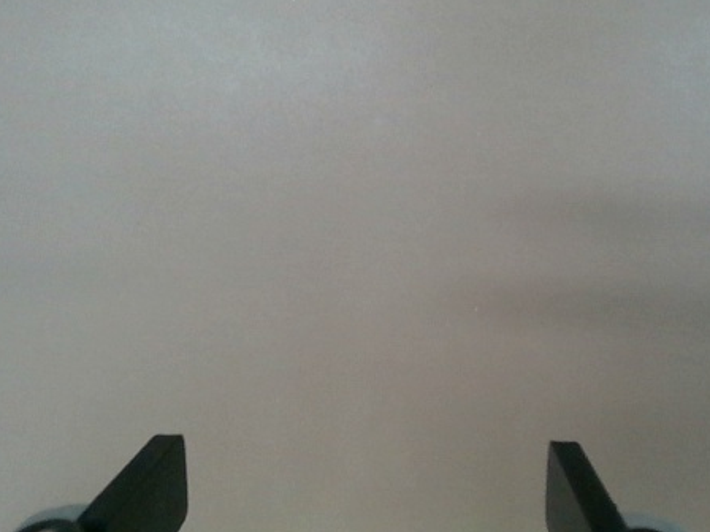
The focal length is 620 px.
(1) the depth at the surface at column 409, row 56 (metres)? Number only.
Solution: 0.57
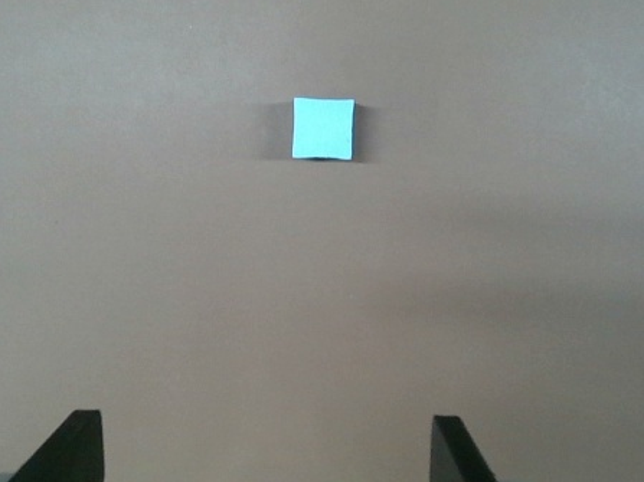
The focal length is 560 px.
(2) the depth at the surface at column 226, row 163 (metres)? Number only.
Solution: 0.62
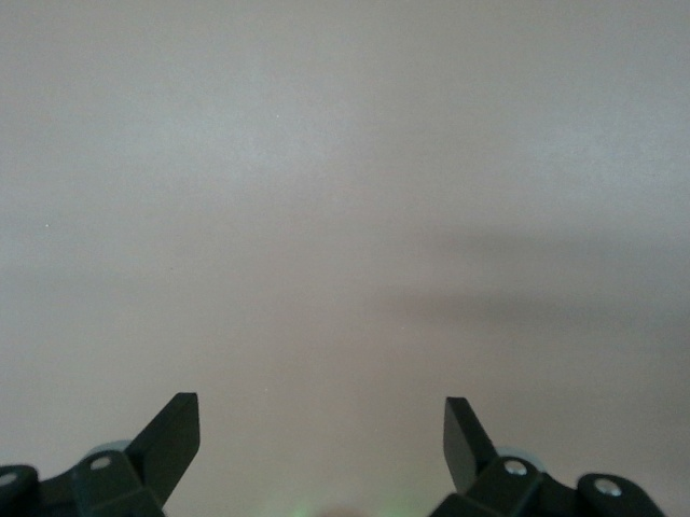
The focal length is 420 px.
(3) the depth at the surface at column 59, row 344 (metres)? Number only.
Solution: 0.65
